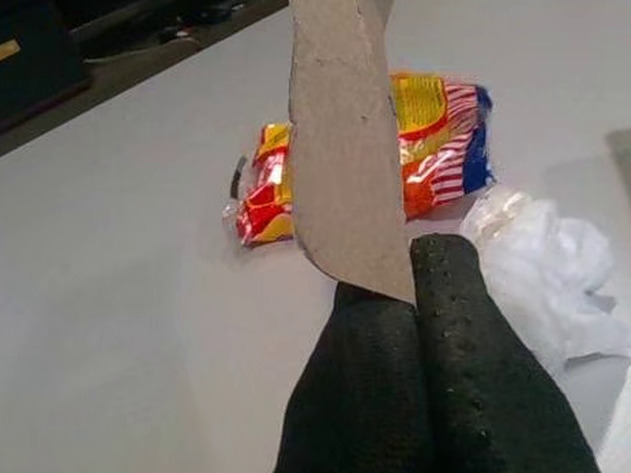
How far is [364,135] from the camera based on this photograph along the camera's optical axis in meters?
0.088

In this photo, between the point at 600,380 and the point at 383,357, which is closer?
the point at 383,357

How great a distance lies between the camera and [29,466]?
19.9 cm

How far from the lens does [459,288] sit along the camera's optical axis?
0.074 metres

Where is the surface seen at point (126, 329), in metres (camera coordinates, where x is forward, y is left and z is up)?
(0.245, 0.082, -0.040)

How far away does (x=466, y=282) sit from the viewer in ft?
0.246

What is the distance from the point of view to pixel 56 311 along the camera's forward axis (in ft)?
0.893

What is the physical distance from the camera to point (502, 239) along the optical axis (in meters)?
0.164

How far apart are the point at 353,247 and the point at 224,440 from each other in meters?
0.125

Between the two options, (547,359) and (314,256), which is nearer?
(314,256)

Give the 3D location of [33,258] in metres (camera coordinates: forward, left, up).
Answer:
(0.324, 0.160, -0.013)

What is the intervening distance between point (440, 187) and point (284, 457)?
171 mm

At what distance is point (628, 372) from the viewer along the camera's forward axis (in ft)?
0.505

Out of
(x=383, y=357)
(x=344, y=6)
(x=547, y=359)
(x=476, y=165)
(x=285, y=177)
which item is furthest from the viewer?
(x=285, y=177)

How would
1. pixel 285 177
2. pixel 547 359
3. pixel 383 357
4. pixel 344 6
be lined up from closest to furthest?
pixel 383 357 < pixel 344 6 < pixel 547 359 < pixel 285 177

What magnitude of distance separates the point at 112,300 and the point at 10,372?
0.049 meters

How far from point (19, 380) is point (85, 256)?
0.085 meters

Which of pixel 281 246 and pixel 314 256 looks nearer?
pixel 314 256

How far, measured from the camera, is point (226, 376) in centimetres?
20.4

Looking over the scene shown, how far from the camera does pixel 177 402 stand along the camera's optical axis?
0.201 m

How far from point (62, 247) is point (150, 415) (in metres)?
0.161

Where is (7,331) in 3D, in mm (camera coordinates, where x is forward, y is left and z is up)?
(272, 146, -45)

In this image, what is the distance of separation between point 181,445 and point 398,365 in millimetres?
143
